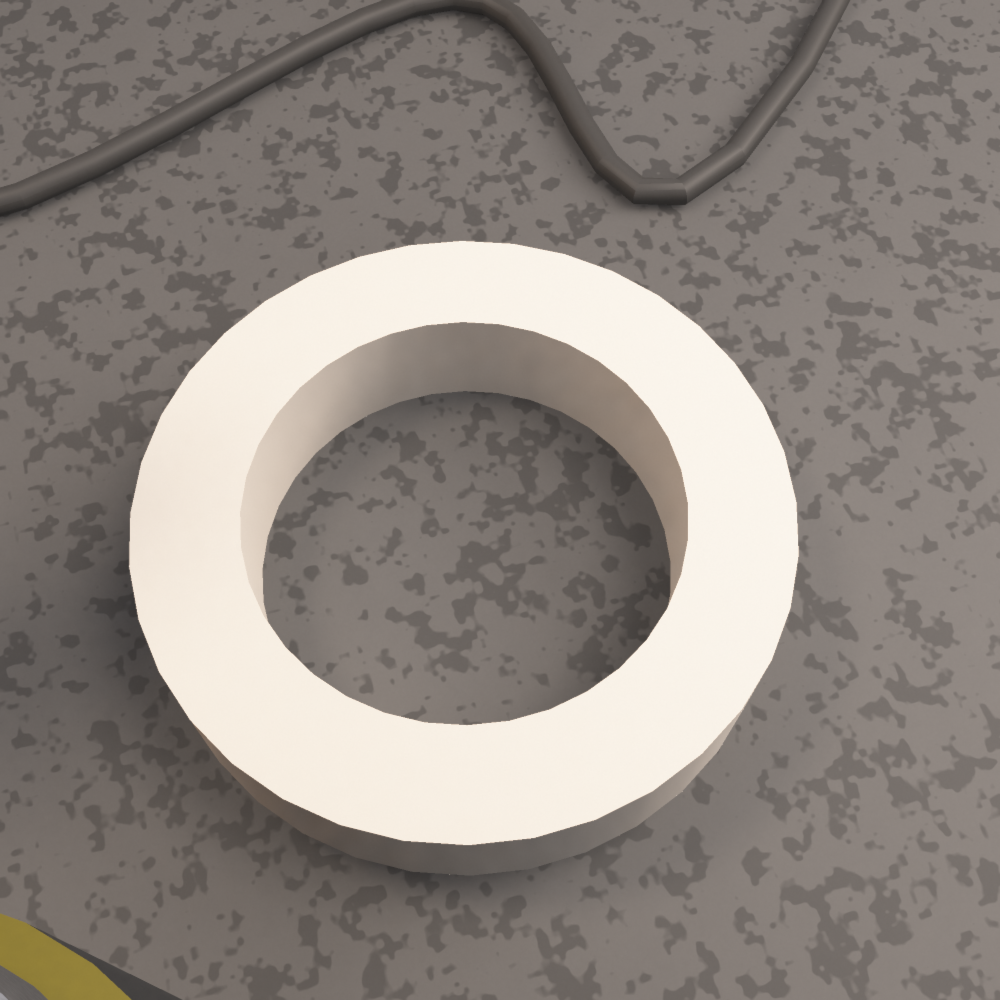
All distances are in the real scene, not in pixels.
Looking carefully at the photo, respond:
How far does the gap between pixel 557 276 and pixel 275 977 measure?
0.132m

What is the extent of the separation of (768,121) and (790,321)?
5.0 cm

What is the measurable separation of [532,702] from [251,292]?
0.346 feet

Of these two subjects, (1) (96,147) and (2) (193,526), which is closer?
(2) (193,526)

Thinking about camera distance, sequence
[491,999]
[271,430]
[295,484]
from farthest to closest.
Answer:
[295,484]
[271,430]
[491,999]

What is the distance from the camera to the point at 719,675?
20.5cm

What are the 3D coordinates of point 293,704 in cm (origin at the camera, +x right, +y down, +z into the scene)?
(-3.2, 3.2, 20.3)

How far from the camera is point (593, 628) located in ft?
0.769

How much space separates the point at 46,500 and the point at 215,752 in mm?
67

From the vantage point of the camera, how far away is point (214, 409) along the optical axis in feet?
0.744

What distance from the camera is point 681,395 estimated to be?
0.229m

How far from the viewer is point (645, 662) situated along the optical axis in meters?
0.206

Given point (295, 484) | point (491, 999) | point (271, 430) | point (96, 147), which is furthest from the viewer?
point (96, 147)

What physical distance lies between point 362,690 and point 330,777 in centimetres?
3.3

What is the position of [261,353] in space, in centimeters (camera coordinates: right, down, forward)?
(-4.3, -2.6, 23.2)

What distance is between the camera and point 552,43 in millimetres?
300

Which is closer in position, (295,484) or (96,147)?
(295,484)

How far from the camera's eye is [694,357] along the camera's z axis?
0.762 ft

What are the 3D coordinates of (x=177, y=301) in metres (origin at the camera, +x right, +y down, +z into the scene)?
(-0.067, -0.041, 0.266)

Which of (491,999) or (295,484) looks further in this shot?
(295,484)

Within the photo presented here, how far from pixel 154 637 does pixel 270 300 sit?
0.067 meters

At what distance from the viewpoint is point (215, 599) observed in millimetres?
210

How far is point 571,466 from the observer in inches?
9.82
